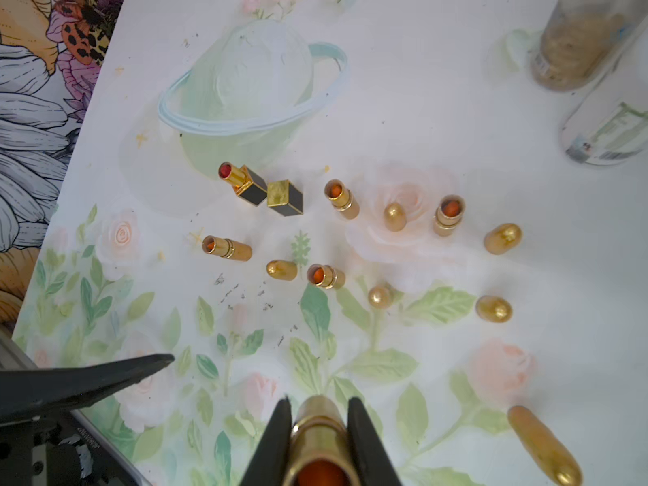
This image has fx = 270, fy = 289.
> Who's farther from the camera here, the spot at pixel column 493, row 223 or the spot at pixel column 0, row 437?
The spot at pixel column 493, row 223.
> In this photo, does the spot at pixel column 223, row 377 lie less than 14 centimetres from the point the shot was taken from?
No.
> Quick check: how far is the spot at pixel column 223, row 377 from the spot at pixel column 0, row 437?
About 18.7 centimetres.
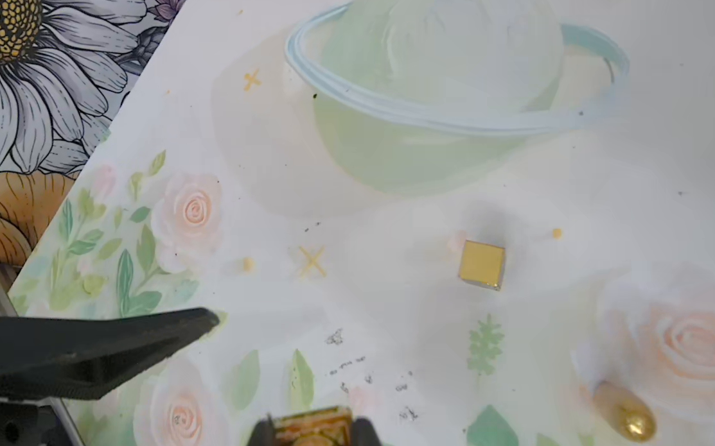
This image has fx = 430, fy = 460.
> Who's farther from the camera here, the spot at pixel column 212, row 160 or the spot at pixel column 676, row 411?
The spot at pixel column 212, row 160.
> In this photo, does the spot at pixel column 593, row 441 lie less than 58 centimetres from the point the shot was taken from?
Yes.
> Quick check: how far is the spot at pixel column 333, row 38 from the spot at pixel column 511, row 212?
About 21.4 centimetres.
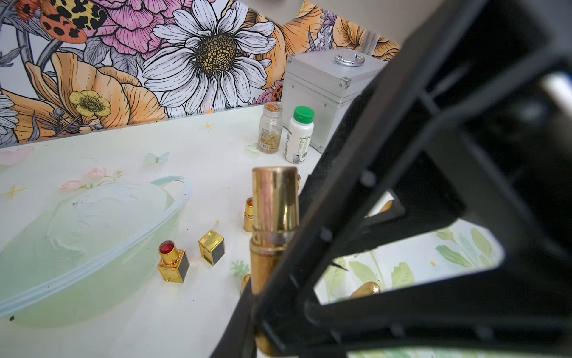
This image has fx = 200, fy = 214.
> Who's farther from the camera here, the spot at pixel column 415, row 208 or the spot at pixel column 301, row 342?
The spot at pixel column 415, row 208.
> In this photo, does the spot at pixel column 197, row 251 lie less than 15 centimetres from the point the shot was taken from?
No.
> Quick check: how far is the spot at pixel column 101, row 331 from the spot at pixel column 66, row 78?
About 42.9 centimetres.
